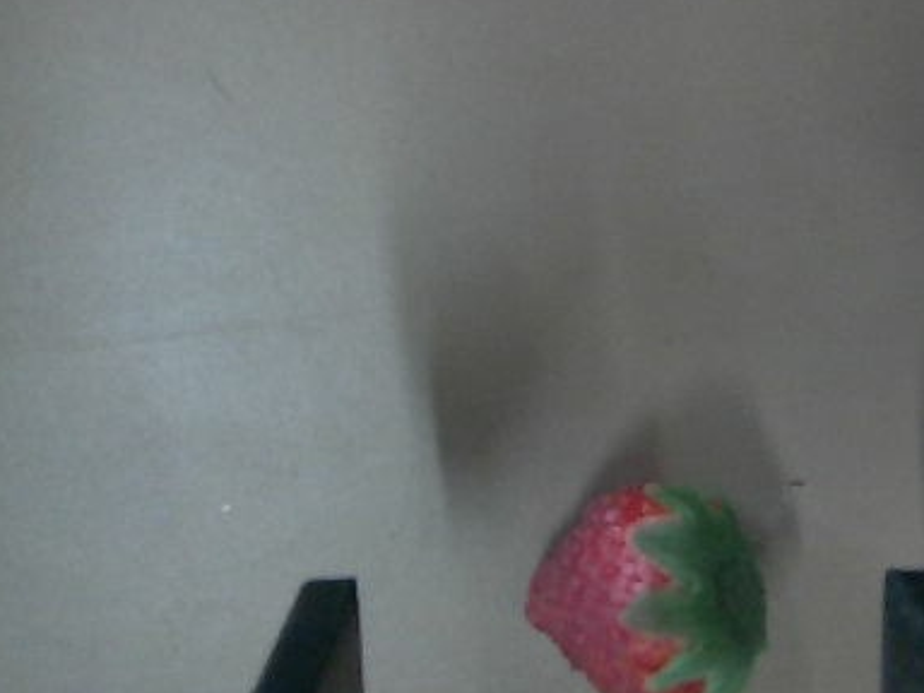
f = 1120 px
Centering the tool tip on the strawberry calls for a sideways translation of 0.4 cm right.
In the eye-in-hand camera, the up/down gap between the gripper's aim and the strawberry is 1.0 cm up.
Measured from the camera, the strawberry is 14.8 cm away.
